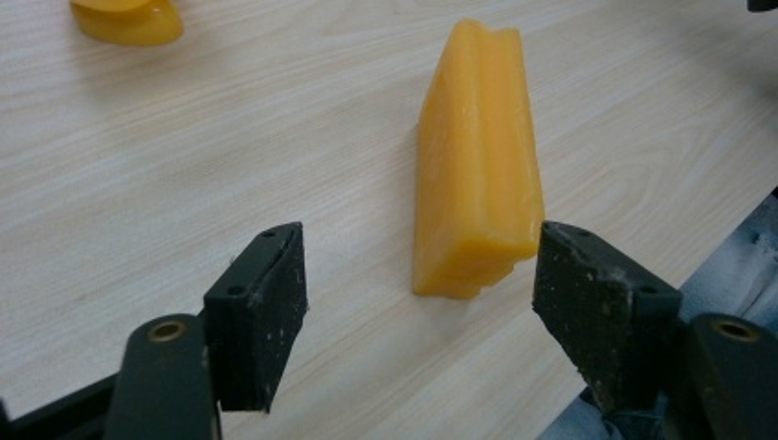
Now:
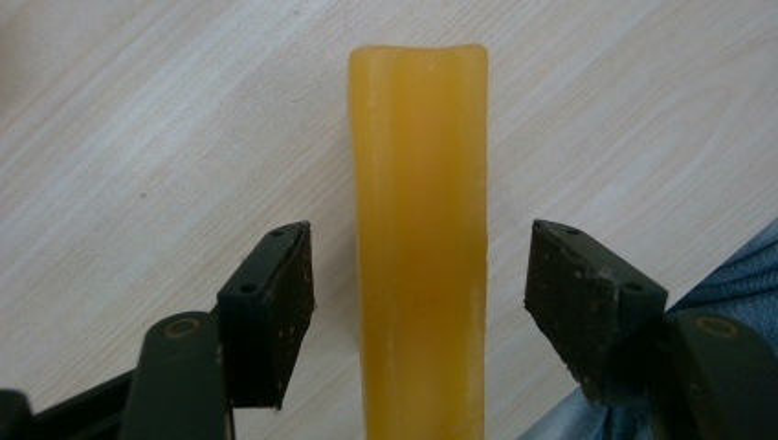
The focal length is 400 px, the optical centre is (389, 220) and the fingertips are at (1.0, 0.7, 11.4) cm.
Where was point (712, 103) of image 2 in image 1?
[641, 172]
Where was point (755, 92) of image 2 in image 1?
[664, 171]
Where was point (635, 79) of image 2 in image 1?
[590, 149]
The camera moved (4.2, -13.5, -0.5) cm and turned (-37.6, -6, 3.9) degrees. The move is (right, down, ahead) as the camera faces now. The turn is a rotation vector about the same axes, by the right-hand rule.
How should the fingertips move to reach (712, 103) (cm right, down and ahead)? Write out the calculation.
Same point in image 1: (641, 172)
Lens distortion: small
Without the rotation = (641, 172) rotated by (37.6, 6, -3.9) degrees = (820, -234)
Disparity in y = -234 - 103 = -337 px
Pixels from centre = -234 - 220 = -454 px
Depth = (focal length × move down - pixels from centre × move ahead) / disparity = (400 × (-13.5) - (-454) × (-0.5)) / (-337) = (-5400 - 227) / (-337) = -5627 / (-337) = 16.7 cm
Right of the camera ≈ 13.7 cm
Down from the camera ≈ -4.9 cm
Offset = (right, down, depth) - fingertips = (13.7, -4.9, 16.7) - (1.0, 0.7, 11.4) = (12.7, -5.6, 5.3) cm
Would the fingertips close on that exact spot? no
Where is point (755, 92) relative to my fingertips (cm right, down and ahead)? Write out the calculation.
Same point in image 1: (664, 171)
Lens distortion: small
Without the rotation = (664, 171) rotated by (37.6, 6, -3.9) degrees = (862, -242)
Disparity in y = -242 - 92 = -334 px
Pixels from centre = -242 - 220 = -462 px
Depth = (focal length × move down - pixels from centre × move ahead) / disparity = (400 × (-13.5) - (-462) × (-0.5)) / (-334) = (-5400 - 231) / (-334) = -5631 / (-334) = 16.9 cm
Right of the camera ≈ 15.6 cm
Down from the camera ≈ -5.5 cm
Offset = (right, down, depth) - fingertips = (15.6, -5.5, 16.9) - (1.0, 0.7, 11.4) = (14.6, -6.2, 5.5) cm
Would the fingertips close on that exact spot? no
